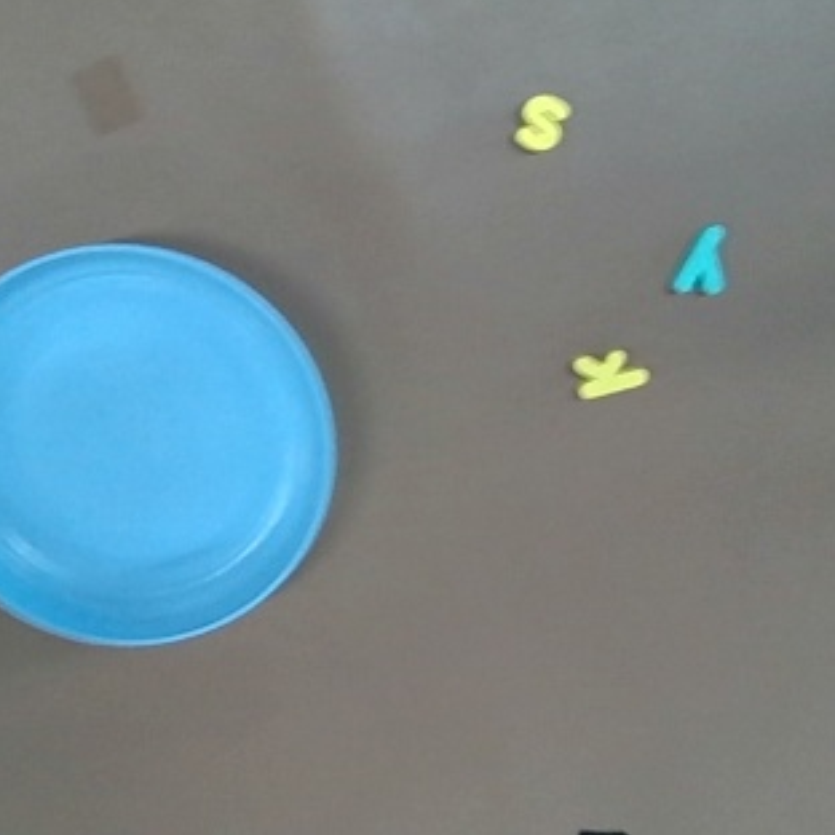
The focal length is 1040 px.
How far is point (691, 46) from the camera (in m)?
0.477
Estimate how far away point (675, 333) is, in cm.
51.6
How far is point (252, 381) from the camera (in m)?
0.504
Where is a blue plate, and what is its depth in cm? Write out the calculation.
Pixel: (127, 445)
Edges: (121, 244), (121, 643)
Span in pixels = 643 − 244 = 399 px
Real span ≈ 19.6 cm
Distance from the camera = focal length × real span / span in pixels = 1040 × 19.6 / 399 = 51.1 cm
